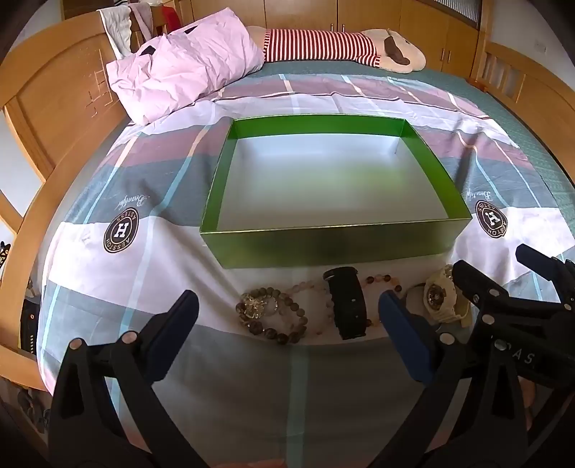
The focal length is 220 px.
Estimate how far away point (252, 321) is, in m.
0.202
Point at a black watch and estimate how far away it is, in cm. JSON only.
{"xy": [347, 302], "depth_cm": 16.4}
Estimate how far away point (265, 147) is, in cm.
33.5
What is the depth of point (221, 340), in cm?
19.2
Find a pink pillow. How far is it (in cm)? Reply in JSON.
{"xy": [180, 65], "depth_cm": 45.4}
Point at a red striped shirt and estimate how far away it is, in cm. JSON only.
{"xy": [323, 45], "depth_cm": 72.7}
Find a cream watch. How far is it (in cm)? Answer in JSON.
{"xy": [438, 299], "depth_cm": 17.8}
